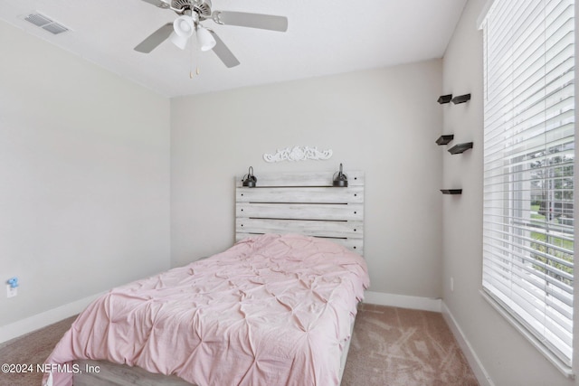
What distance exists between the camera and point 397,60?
2736mm

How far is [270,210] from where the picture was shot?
325 cm

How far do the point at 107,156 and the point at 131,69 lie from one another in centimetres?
103

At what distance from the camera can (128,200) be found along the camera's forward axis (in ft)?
10.5

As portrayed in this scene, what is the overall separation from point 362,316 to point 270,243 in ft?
3.86

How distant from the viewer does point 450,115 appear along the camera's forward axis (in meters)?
2.41

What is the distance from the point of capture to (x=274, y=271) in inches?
86.7

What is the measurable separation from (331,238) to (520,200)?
6.28 feet

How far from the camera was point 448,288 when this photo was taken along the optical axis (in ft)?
8.07

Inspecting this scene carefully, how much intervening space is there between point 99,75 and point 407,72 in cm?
334

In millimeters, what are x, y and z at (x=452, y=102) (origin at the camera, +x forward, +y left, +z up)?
(2152, -1342, 743)

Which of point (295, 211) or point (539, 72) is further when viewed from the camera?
point (295, 211)

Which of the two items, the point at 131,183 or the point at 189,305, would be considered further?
the point at 131,183

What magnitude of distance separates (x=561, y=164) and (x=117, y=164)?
368 cm

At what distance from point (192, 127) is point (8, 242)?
2.25 m

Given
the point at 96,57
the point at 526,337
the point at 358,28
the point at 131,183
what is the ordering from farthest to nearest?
the point at 131,183
the point at 96,57
the point at 358,28
the point at 526,337

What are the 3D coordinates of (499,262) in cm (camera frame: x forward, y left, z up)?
(145, -117, -39)

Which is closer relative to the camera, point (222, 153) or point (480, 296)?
point (480, 296)

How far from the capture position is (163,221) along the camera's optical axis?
369cm

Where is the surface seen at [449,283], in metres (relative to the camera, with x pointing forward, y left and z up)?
(2.43, -1.48, -0.84)

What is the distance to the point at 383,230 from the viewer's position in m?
2.85

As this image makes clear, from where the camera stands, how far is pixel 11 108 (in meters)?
2.19

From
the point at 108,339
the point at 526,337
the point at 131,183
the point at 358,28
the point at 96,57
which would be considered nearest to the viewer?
the point at 526,337
